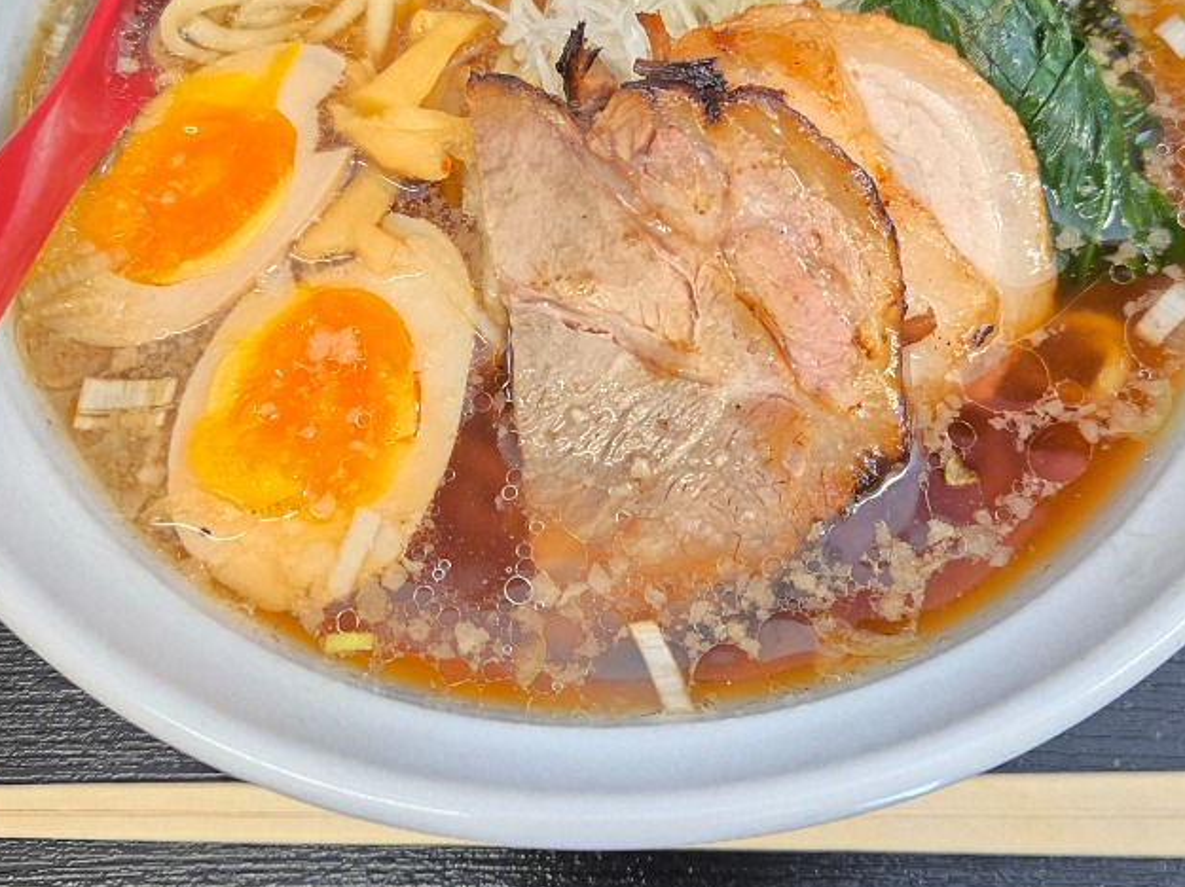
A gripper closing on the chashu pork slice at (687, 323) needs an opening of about six centimetres.
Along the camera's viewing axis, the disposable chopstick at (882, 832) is twenty-four centimetres out.
